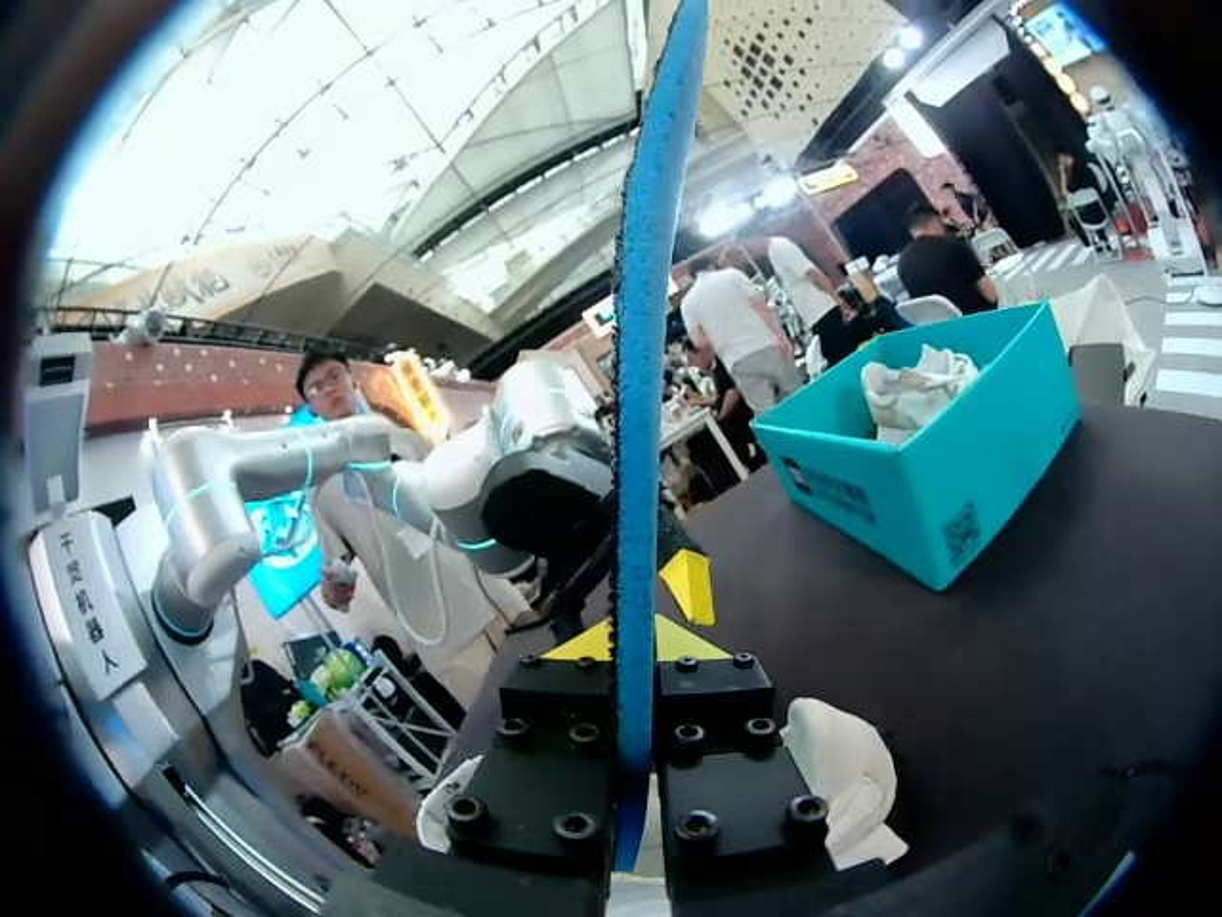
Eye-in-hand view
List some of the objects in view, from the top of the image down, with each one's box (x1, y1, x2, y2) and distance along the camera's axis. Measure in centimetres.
- white chair: [895, 296, 962, 327], 138.9 cm
- white cloth: [861, 344, 980, 445], 42.6 cm
- metal rolling cart: [300, 596, 456, 791], 142.3 cm

